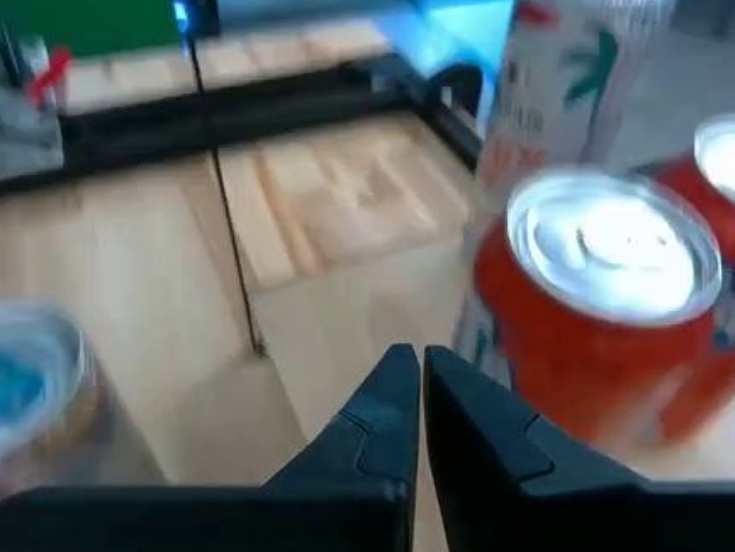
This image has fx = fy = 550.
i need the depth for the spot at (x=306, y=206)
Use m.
0.403
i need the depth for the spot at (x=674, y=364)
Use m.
0.130
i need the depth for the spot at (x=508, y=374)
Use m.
0.150
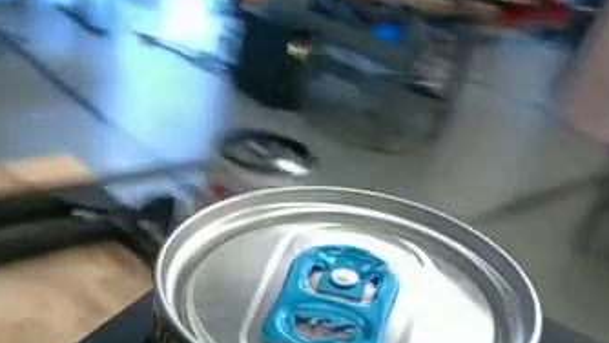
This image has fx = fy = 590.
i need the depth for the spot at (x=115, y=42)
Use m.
4.177
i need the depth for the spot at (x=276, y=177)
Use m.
0.297
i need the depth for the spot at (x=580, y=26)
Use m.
4.755
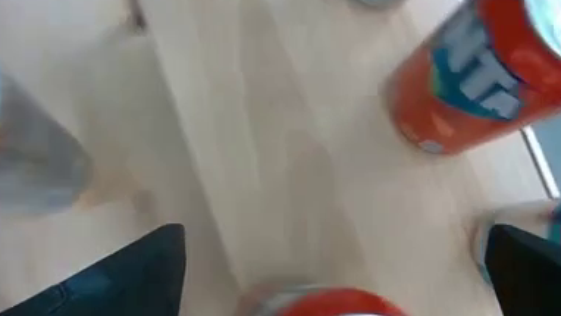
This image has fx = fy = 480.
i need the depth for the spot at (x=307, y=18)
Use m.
0.285
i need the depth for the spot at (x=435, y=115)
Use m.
0.232
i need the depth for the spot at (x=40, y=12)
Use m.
0.307
